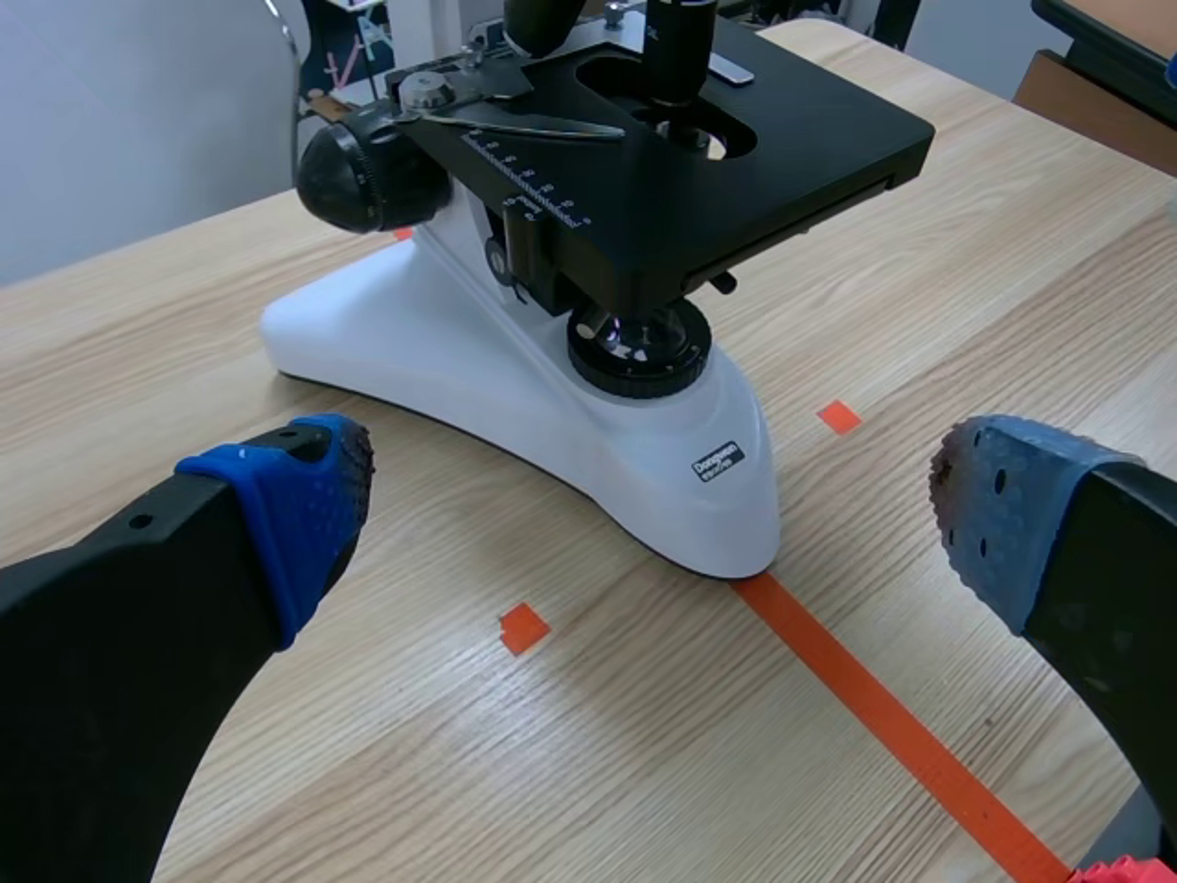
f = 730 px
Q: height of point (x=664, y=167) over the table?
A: around 18.6 centimeters
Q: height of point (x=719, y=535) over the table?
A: around 3.8 centimeters
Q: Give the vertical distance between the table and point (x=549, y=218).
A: around 18.4 centimeters
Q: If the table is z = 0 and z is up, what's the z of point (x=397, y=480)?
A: around 0.0 centimeters
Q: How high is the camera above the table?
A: around 30.7 centimeters
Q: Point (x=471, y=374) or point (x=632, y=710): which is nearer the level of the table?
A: point (x=632, y=710)
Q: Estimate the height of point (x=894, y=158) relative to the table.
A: around 18.4 centimeters
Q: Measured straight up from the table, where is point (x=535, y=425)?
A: around 4.6 centimeters
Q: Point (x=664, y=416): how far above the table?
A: around 6.9 centimeters
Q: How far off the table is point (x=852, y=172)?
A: around 18.5 centimeters
